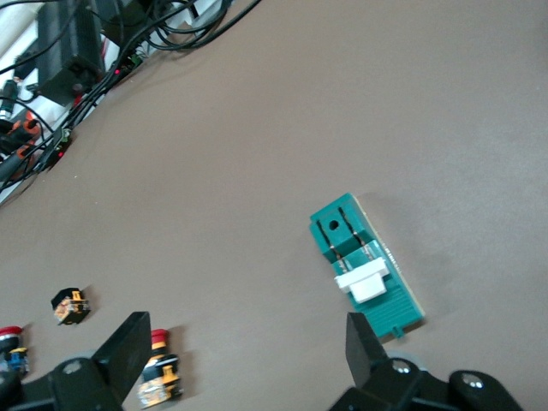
In this image, the depth of the load switch located at (367, 266) is roughly twenty-five centimetres.
In this image, the depth of the spot at (245, 318) is roughly thirty-five centimetres.
The camera's distance to the spot at (83, 114) comes out to sixty centimetres.
In the real scene, the spot at (83, 114) and the spot at (151, 324) are separated by forty-two centimetres, point to point.
The picture puts the spot at (151, 324) at a depth of forty-one centimetres.
Compared with the spot at (469, 139), the spot at (172, 309) is farther from the lens by eleven centimetres.
Depth-wise, of the spot at (90, 128) and the spot at (475, 395), the nearer is the spot at (475, 395).
Taking depth into account, the spot at (172, 309) and the load switch located at (367, 266) are twenty-five centimetres apart.
